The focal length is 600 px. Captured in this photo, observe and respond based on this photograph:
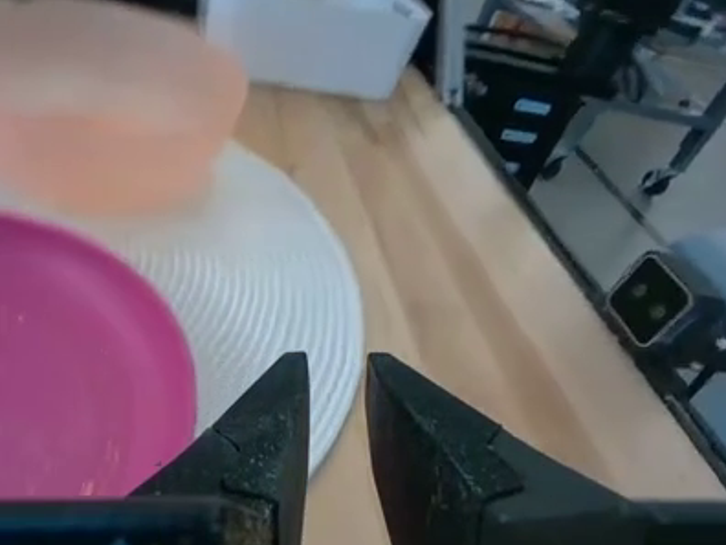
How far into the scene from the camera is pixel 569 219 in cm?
249.1

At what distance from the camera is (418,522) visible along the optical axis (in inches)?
3.08

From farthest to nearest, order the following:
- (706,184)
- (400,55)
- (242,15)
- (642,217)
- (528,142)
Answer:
(706,184) → (642,217) → (528,142) → (400,55) → (242,15)

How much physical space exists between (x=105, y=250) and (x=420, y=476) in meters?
0.23

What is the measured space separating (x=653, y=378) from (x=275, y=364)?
12.61 inches

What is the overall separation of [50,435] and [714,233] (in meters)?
0.75

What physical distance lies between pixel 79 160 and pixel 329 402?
0.526ft

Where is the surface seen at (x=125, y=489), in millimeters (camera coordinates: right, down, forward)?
(-85, 78, 203)

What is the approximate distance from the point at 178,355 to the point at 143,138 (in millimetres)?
103

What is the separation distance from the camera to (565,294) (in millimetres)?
404

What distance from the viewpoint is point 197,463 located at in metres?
0.06

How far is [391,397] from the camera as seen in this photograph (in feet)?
0.29

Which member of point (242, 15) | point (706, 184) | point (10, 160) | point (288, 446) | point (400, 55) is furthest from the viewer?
point (706, 184)

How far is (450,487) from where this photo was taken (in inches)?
2.65

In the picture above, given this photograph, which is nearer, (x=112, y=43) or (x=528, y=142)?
(x=112, y=43)

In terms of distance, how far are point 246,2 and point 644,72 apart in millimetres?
557

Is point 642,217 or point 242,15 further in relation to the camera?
point 642,217

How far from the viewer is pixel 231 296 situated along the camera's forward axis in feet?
0.97

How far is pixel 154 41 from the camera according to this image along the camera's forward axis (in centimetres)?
37.7

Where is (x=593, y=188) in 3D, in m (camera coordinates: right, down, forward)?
(1.009, -0.376, 2.799)

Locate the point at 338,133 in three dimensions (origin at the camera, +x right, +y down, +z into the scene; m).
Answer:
(-0.022, -0.113, 0.484)

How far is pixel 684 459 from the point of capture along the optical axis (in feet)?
1.06
